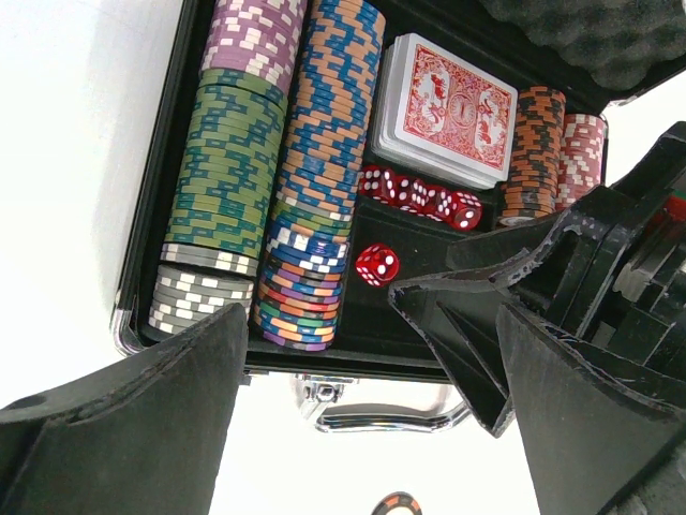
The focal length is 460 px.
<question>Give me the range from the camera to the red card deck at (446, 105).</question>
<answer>27 cm</answer>
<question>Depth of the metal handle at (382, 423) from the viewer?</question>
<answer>27 cm</answer>
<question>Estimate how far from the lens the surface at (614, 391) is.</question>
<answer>8 cm</answer>
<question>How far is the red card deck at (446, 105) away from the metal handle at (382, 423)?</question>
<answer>19 cm</answer>
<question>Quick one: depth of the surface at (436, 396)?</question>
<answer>29 cm</answer>
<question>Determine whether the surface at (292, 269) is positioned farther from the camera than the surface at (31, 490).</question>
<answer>Yes</answer>
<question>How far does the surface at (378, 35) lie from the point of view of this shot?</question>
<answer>23 cm</answer>
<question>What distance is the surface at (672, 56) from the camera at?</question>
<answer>29 cm</answer>
